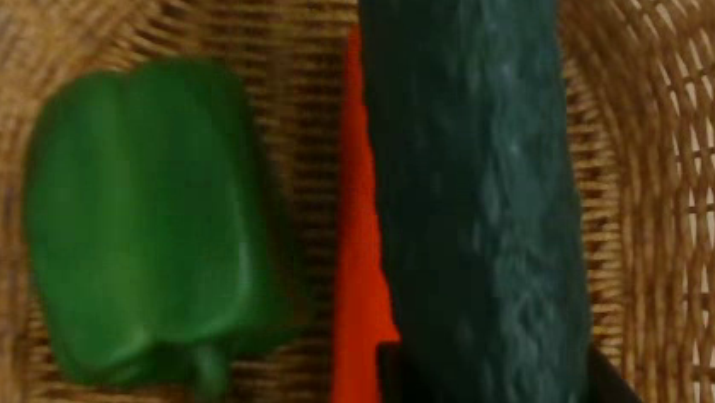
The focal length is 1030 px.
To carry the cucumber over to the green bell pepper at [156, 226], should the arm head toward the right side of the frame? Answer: No
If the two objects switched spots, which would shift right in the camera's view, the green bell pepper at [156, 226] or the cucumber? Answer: The green bell pepper
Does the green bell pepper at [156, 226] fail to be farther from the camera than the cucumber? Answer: No
